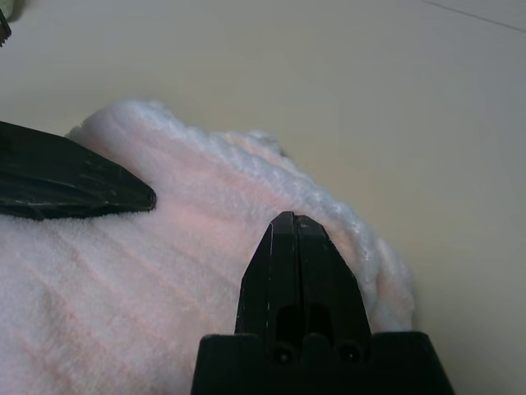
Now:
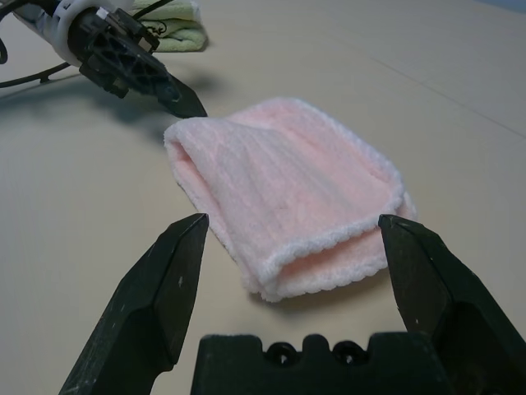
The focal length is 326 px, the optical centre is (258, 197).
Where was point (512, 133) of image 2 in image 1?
[474, 19]
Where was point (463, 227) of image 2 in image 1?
[459, 198]
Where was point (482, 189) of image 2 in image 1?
[463, 123]
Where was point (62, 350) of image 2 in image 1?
out of view
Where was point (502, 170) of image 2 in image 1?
[479, 82]
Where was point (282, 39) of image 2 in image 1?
out of view
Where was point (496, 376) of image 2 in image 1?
on the gripper
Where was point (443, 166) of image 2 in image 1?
[405, 102]
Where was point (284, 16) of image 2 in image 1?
out of view
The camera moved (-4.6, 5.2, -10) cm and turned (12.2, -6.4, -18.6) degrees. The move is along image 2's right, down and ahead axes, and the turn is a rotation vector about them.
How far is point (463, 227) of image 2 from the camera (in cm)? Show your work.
Match in image 1: (459, 198)
Lens distortion: small
Without the rotation = (459, 198) rotated by (-12.2, 6.4, 18.6) degrees = (500, 350)
Shift in y = 350 - 227 = 123 px
Pixels from centre = 350 - 197 = 153 px
Depth = (focal length × move down - pixels from centre × move ahead) / shift = (326 × 5.2 - 153 × (-10)) / 123 = (1695.2 - (-1530)) / 123 = 3225.2 / 123 = 26.2 cm
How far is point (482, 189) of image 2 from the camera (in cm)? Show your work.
Match in image 1: (463, 123)
Lens distortion: small
Without the rotation = (463, 123) rotated by (-12.2, 6.4, 18.6) degrees = (519, 270)
Shift in y = 270 - 189 = 81 px
Pixels from centre = 270 - 197 = 73 px
Depth = (focal length × move down - pixels from centre × move ahead) / shift = (326 × 5.2 - 73 × (-10)) / 81 = (1695.2 - (-730)) / 81 = 2425.2 / 81 = 29.9 cm
